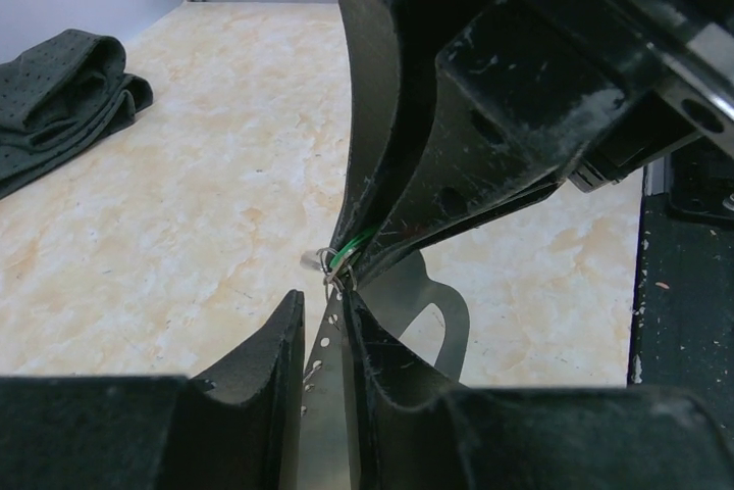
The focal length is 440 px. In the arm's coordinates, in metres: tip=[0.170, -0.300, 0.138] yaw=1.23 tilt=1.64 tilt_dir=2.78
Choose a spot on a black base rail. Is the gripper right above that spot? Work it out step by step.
Black base rail: pixel (689, 306)
Spot straight below the gripper: (366, 440)
Offset right in the image ≈ 0.194 m
Offset up in the image ≈ 0.061 m
Image right, in the arm's axes = (cos(yaw), sin(yaw)) = (cos(1.23), sin(1.23)) = (0.334, 0.942)
Image up, in the arm's axes = (-sin(yaw), cos(yaw)) = (-0.942, 0.334)
Move = offset right × image right + offset up × image up = 0.194 × (0.334, 0.942) + 0.061 × (-0.942, 0.334) = (0.007, 0.203) m
Target = tip + move = (0.170, -0.300) + (0.007, 0.203) = (0.177, -0.097) m
Length of the move = √(0.007² + 0.203²) = 0.203 m
Lined up (within 0.02 m)? 0.203 ≥ 0.02, so no
